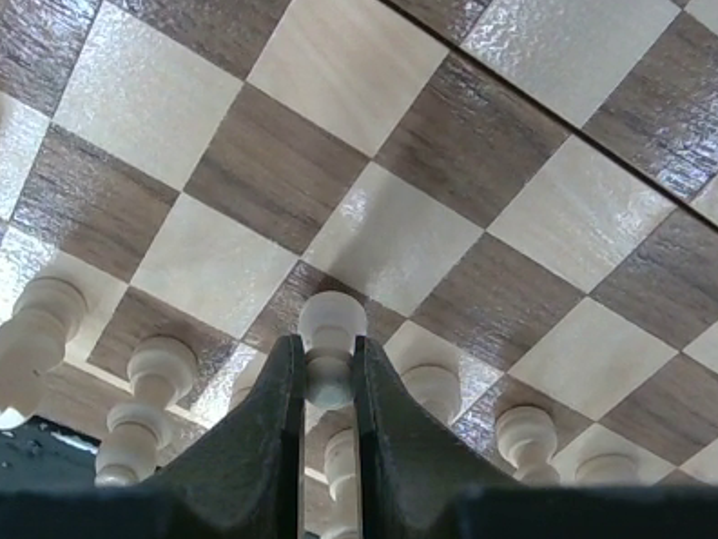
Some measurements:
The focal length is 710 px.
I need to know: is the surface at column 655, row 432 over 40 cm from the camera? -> No
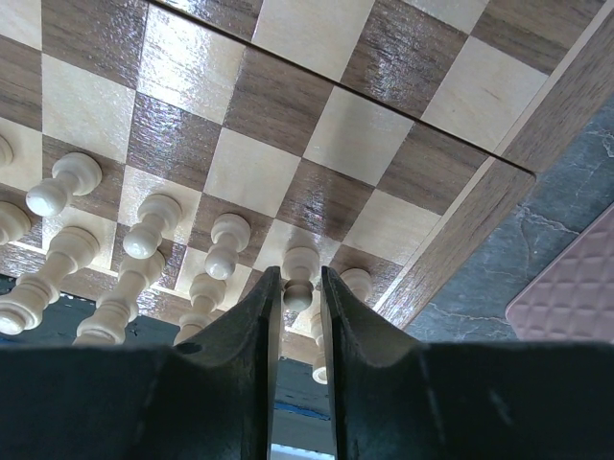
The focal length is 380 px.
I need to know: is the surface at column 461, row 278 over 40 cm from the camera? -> No
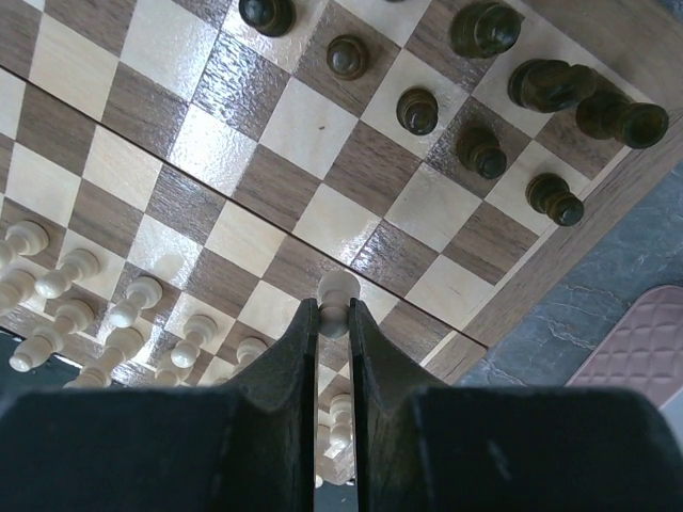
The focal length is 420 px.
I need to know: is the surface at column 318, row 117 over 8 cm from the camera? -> Yes
